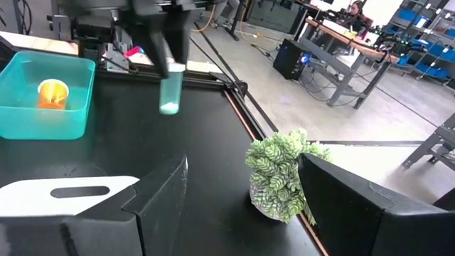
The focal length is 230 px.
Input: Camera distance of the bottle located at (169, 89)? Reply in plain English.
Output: About 28.0 cm from the camera.
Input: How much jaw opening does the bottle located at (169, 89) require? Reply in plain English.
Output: 2.6 cm wide.
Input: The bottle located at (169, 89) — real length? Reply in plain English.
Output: close to 6.5 cm
